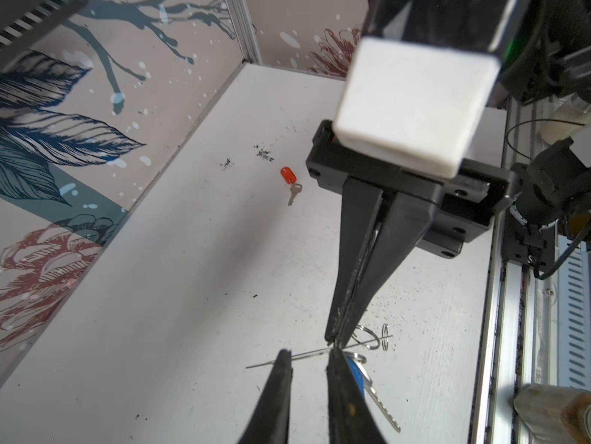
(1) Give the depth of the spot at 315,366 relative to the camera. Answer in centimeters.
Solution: The spot at 315,366 sits about 39.1 centimetres away.
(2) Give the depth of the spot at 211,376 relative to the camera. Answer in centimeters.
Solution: About 41.2 centimetres from the camera.
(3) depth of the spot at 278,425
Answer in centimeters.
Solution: Looks like 6.4 centimetres.
